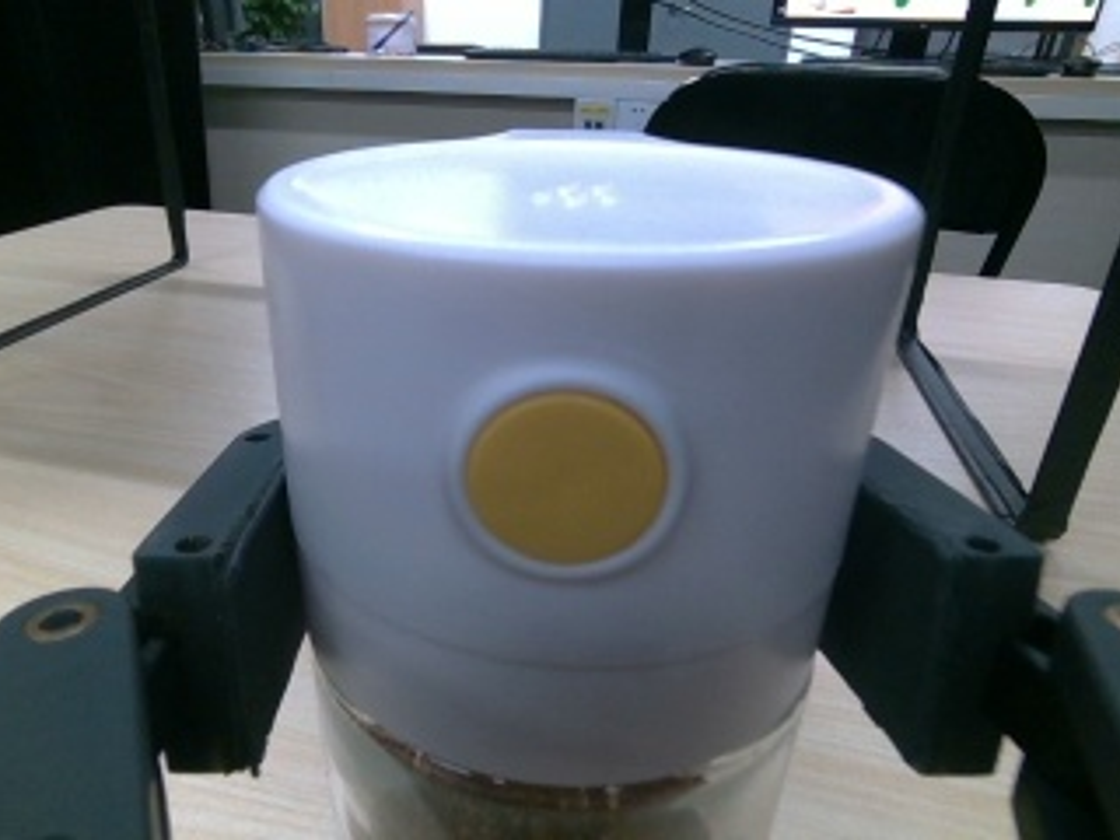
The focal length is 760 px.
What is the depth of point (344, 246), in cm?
5.5
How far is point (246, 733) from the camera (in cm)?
7.1
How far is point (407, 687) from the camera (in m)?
0.07
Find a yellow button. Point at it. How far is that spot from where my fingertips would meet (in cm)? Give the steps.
Where the fingertips would meet: pixel (540, 461), depth ≈ 11.2 cm
Yellow button: pixel (568, 463), depth ≈ 5.6 cm
Ahead = object depth − fingertip depth = 5.6 − 11.2 = -5.6 cm
Right of the fingertips ≈ -0.2 cm
Down from the fingertips ≈ -0.3 cm
Total distance = √(ahead² + right² + down²) = √((-5.6)² + (-0.2)² + (-0.3)²) = 5.6 cm
